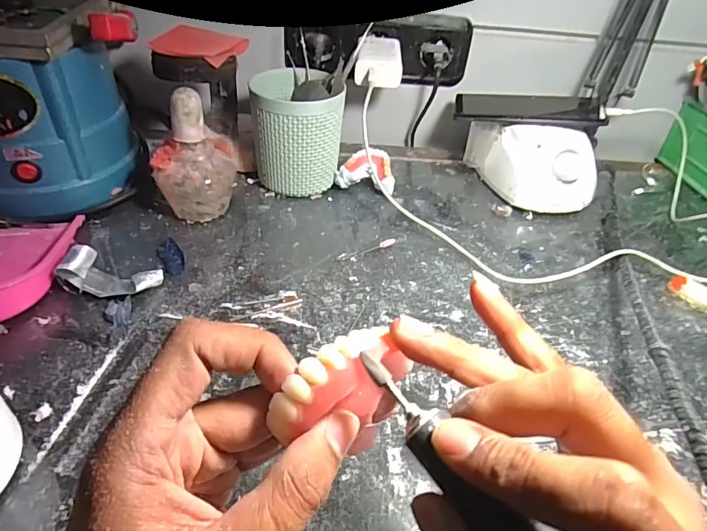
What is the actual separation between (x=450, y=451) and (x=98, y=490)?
0.338 feet

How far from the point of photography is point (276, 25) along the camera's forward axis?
0.555m

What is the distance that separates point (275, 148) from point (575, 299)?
317mm

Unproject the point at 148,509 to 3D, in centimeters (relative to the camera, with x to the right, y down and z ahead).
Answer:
(-6.1, 7.3, 14.0)

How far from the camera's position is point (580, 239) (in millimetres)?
497

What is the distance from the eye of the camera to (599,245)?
0.487m

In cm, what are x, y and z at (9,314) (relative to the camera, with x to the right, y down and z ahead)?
(-25.5, 3.6, 35.0)

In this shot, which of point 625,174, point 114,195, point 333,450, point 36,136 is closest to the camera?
point 333,450

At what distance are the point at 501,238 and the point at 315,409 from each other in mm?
370

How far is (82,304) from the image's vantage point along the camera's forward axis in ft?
1.237

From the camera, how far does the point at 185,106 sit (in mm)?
403

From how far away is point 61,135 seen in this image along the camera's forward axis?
0.411 metres

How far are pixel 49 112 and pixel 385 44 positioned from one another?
34.8 centimetres

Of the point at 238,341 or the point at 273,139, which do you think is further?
the point at 273,139

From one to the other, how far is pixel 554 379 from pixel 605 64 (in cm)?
53.2

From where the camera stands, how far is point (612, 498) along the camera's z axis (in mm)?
107

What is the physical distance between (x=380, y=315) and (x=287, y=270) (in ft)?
0.311

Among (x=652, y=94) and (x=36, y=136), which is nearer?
(x=36, y=136)

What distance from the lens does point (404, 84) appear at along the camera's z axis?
1.960 ft

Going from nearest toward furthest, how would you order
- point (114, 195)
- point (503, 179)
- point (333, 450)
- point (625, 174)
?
point (333, 450) → point (114, 195) → point (503, 179) → point (625, 174)

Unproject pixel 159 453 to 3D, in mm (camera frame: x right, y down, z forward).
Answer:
(-60, 58, 146)

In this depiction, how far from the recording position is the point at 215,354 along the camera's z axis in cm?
15.9
